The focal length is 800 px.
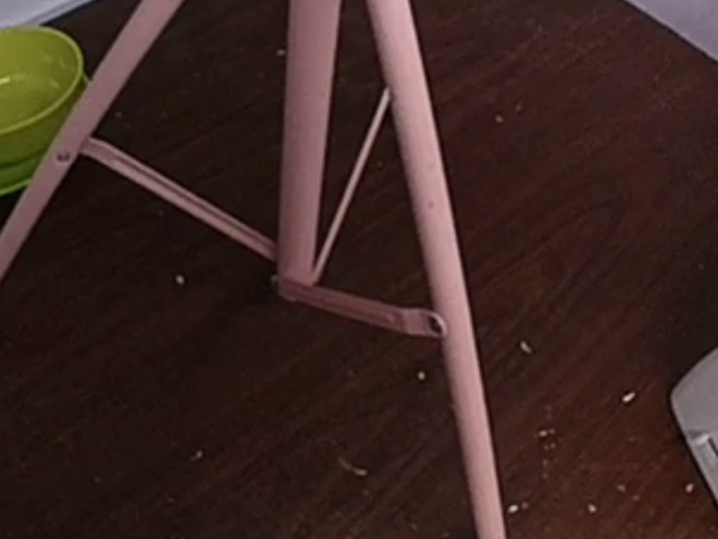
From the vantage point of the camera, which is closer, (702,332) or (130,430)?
(130,430)

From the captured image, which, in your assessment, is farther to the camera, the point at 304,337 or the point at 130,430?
the point at 304,337

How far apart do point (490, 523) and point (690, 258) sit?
0.897ft

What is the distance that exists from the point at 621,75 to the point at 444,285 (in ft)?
1.409

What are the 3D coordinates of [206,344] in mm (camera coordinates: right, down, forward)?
(-85, 42, 443)

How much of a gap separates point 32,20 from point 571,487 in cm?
54.4

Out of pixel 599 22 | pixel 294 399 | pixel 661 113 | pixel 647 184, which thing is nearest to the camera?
pixel 294 399

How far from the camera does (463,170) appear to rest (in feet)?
1.796

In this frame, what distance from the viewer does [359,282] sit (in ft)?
1.578

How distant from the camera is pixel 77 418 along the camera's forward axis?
0.407 m

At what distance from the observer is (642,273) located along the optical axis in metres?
0.511

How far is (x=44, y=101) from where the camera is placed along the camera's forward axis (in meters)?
0.519

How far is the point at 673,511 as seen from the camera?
1.343 feet

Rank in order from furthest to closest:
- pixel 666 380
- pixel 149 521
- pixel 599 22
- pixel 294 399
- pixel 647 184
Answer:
pixel 599 22 → pixel 647 184 → pixel 666 380 → pixel 294 399 → pixel 149 521

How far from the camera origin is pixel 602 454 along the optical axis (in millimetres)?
428

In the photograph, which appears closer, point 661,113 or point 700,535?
point 700,535

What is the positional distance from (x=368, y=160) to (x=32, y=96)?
0.239m

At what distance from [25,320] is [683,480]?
391 millimetres

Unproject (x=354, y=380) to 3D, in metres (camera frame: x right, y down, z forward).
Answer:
(-0.003, 0.061, 0.440)

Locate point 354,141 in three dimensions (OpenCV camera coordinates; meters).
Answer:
(-0.003, -0.088, 0.554)

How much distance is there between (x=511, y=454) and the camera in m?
0.423

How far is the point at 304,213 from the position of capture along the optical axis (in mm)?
379

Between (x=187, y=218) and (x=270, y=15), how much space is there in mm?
227
